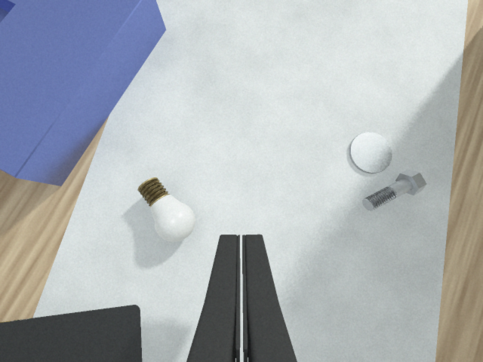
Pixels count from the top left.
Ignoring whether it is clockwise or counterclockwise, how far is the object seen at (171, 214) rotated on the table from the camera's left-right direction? 52 deg
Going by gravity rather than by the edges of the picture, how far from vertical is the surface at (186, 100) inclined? 90 deg
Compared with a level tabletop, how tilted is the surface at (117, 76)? 90 deg
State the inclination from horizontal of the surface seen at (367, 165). 0 deg
